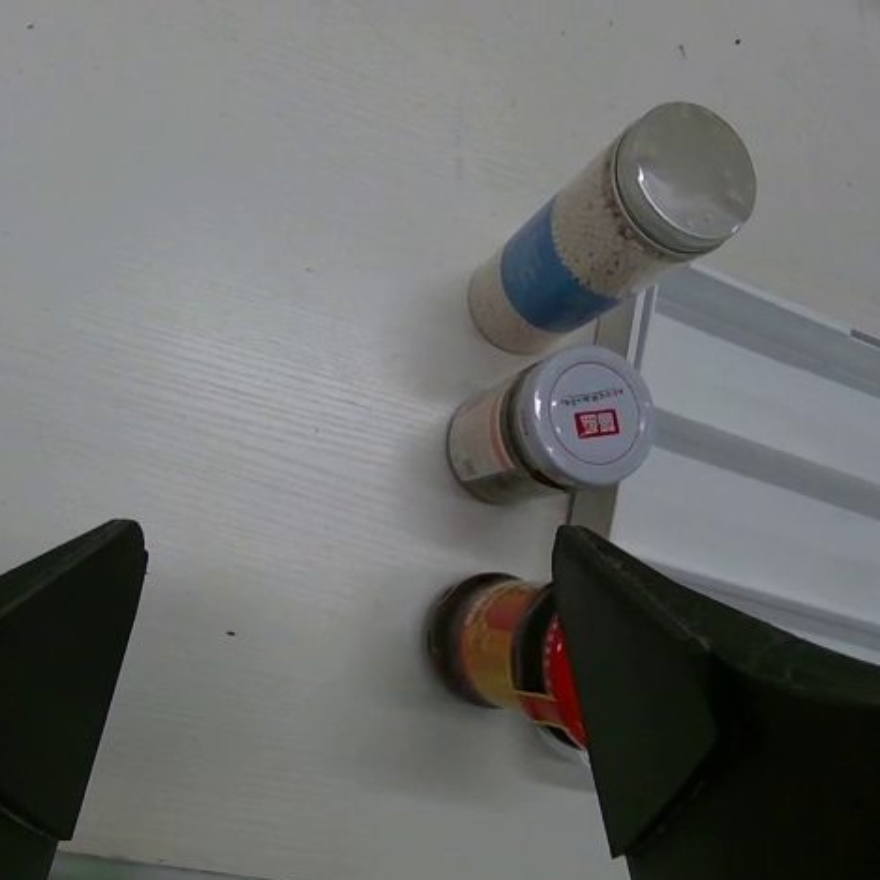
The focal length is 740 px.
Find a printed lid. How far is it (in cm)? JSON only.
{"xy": [582, 404], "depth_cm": 30.9}
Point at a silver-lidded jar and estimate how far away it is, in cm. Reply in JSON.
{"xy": [667, 196], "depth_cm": 27.0}
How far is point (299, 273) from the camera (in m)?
0.384
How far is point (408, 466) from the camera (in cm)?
38.5
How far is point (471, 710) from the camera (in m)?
0.376
